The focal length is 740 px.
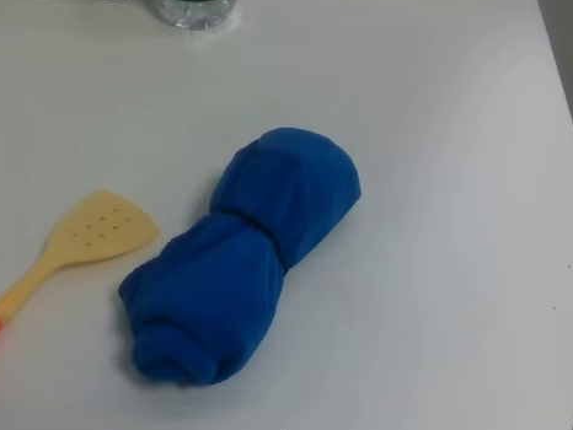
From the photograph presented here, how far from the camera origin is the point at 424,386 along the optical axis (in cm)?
39.5

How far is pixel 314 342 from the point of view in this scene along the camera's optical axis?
1.326ft

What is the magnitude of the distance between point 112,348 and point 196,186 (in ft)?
0.39

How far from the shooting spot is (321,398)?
38.5 cm

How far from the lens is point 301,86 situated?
0.52 metres

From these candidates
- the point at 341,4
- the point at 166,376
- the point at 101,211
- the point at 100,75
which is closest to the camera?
the point at 166,376

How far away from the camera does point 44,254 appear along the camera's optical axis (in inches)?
16.06

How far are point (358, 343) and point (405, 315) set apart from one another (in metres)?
0.03

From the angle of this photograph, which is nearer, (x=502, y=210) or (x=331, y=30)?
(x=502, y=210)

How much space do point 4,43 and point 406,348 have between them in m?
0.34

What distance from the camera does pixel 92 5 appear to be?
21.75 inches

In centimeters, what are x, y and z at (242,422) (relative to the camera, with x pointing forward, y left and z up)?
(37.3, 2.2, -10.5)

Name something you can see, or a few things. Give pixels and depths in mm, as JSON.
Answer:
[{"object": "blue cloth", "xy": [242, 252], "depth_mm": 372}, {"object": "spatula", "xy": [65, 254], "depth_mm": 410}]

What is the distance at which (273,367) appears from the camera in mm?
393

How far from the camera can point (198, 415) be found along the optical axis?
0.37 meters

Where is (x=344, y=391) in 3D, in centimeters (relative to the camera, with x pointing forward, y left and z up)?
(38.9, -3.1, -9.3)

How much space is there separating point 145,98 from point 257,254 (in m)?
0.18

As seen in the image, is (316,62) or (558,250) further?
(316,62)
